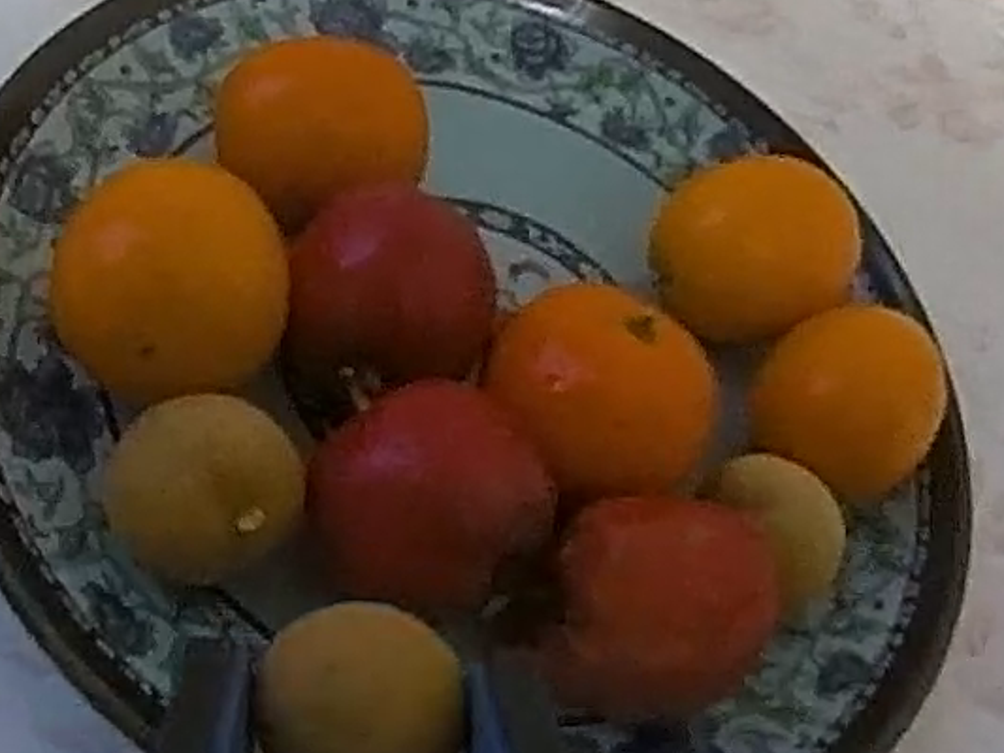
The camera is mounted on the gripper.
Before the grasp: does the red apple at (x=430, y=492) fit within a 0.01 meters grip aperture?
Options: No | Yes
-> No
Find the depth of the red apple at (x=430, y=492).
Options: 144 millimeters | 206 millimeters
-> 144 millimeters
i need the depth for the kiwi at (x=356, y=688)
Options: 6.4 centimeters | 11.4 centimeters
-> 11.4 centimeters
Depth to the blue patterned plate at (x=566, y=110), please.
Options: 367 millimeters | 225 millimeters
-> 225 millimeters
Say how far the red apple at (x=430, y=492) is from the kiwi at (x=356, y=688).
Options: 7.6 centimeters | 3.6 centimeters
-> 3.6 centimeters
